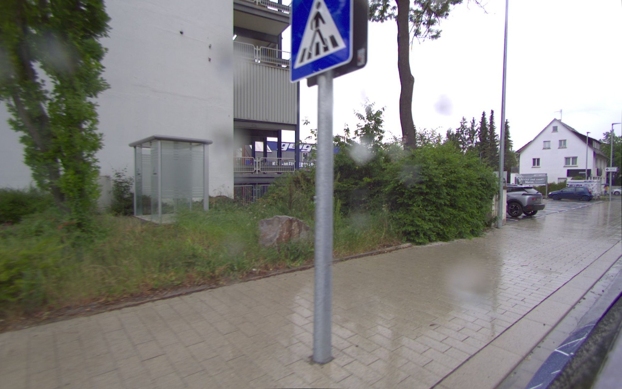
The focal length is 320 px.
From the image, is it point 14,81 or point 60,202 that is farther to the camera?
point 60,202

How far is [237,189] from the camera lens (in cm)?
2977

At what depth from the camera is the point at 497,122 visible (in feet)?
196

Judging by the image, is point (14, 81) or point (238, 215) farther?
point (238, 215)

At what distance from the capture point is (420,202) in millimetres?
7969

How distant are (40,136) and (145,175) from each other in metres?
6.24

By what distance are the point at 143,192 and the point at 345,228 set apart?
23.2ft

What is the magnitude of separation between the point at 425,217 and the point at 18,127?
8.38 meters

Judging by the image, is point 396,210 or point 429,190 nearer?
point 429,190

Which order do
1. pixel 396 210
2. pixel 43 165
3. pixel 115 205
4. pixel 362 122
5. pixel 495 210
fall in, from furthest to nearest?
pixel 495 210 → pixel 115 205 → pixel 362 122 → pixel 396 210 → pixel 43 165

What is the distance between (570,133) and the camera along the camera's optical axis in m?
50.1

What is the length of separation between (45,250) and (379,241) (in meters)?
6.04

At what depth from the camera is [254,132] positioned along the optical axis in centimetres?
2066

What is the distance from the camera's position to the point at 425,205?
8.25m

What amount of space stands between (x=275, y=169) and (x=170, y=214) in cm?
1079

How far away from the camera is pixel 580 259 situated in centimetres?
673

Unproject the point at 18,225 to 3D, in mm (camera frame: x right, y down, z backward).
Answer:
(-4562, 524, -5088)

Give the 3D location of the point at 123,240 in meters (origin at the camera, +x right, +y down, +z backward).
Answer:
(-3.25, 0.84, -5.69)

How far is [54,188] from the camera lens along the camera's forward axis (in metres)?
5.55

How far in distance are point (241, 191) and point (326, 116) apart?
26.5 metres

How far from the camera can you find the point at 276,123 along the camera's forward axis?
1857cm

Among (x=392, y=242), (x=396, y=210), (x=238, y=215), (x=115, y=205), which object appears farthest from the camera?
(x=115, y=205)

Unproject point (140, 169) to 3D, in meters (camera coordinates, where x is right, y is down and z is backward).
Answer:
(-5.46, -0.69, -10.57)
